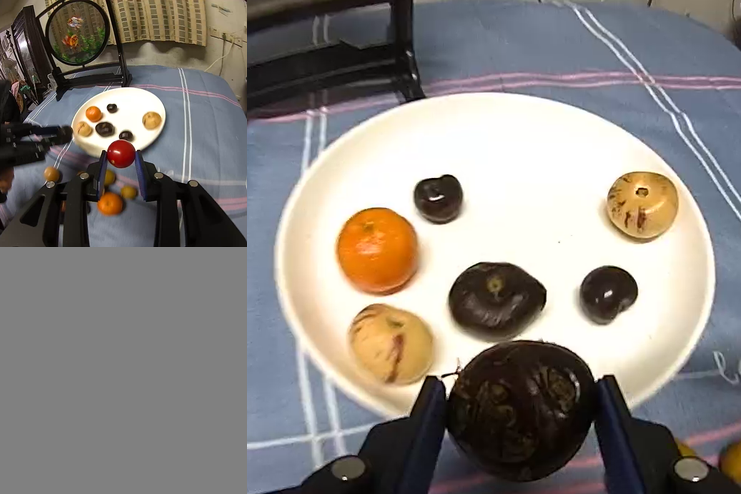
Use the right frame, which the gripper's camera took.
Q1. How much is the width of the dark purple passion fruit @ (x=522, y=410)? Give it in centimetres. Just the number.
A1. 4.0

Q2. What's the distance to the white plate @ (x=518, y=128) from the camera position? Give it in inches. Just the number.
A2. 12.4

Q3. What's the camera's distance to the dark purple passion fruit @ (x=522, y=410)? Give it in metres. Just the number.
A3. 0.111

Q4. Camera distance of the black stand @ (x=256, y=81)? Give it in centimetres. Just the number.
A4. 29.3

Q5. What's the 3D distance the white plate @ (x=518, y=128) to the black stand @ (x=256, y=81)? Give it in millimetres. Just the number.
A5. 225

